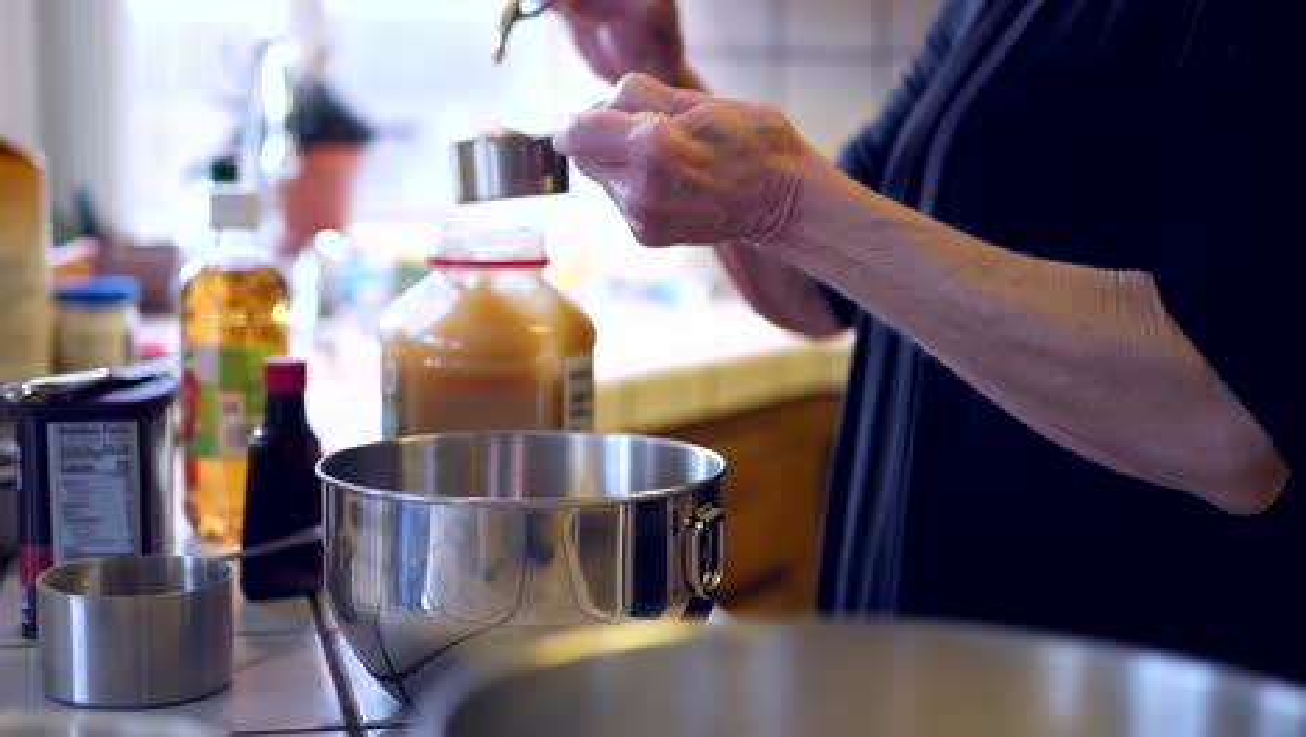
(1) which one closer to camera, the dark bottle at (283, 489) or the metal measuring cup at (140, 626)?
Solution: The metal measuring cup
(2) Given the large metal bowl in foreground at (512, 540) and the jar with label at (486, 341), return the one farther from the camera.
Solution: The jar with label
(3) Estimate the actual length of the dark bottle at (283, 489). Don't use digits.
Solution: Fourteen centimetres
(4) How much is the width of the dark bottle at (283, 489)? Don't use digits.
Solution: Four centimetres
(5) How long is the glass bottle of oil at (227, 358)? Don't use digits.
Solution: Twenty-two centimetres
